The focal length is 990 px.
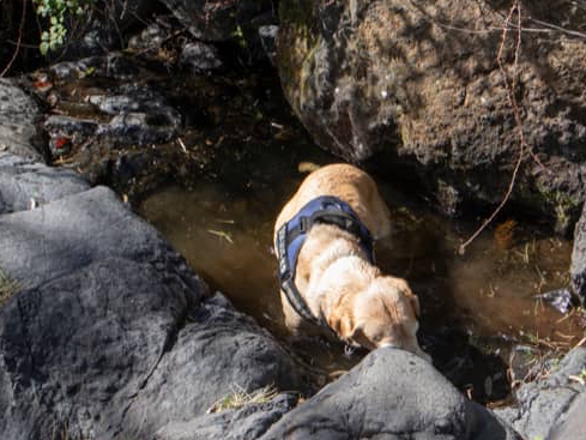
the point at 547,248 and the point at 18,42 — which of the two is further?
the point at 18,42

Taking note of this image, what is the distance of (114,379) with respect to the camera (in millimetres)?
3982

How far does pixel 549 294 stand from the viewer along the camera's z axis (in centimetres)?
486

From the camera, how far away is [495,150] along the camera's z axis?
16.8 ft

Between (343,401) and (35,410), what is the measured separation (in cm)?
126

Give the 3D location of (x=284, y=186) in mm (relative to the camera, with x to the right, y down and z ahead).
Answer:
(-48, -200, 5882)

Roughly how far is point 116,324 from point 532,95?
2.38m

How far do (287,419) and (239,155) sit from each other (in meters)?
2.96

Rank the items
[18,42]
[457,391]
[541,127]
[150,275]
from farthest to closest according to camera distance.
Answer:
[18,42] > [541,127] > [150,275] > [457,391]

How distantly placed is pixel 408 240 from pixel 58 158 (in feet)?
7.17

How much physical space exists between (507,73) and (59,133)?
2.84 m

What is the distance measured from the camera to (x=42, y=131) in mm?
6181

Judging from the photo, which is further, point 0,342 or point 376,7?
point 376,7

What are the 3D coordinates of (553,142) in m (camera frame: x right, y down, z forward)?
(1.34, -0.40, 5.02)

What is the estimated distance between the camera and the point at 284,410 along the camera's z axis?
12.0 ft

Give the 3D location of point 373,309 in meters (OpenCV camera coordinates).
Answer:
(0.35, 0.39, 4.34)

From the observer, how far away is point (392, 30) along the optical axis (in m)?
5.25

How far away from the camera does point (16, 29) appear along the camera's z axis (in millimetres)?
7182

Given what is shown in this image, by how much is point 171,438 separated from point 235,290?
1.63 meters

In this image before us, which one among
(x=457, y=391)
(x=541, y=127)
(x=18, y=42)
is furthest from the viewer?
(x=18, y=42)

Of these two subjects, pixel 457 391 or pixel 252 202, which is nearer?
pixel 457 391

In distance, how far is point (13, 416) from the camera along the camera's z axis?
3863 mm

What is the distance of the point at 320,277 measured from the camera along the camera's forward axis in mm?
4647
